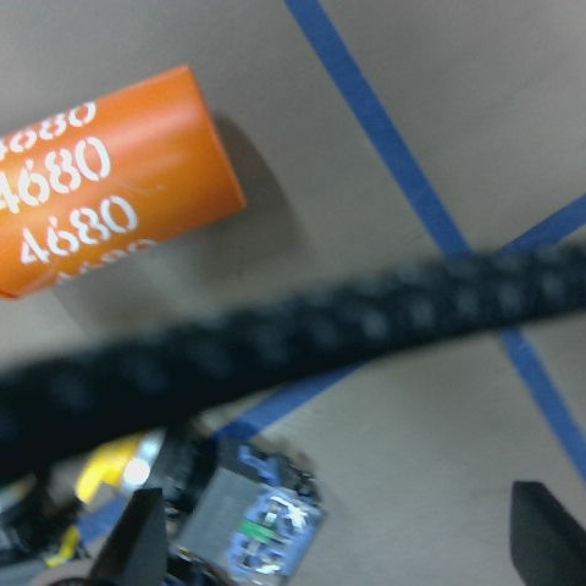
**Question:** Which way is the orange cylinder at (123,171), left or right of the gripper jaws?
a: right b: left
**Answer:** b

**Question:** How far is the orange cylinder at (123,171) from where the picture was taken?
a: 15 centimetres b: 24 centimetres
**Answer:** a

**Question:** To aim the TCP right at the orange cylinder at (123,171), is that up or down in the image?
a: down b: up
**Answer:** b

